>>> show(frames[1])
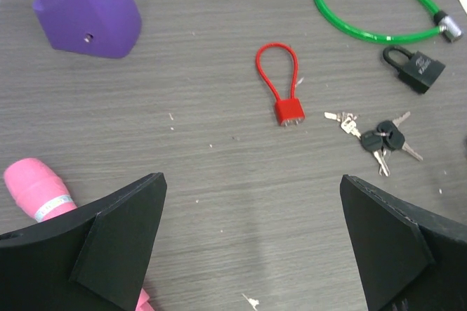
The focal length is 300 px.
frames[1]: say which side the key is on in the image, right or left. right
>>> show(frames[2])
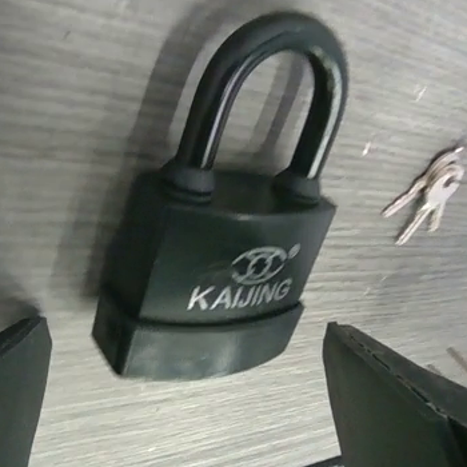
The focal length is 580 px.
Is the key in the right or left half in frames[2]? right
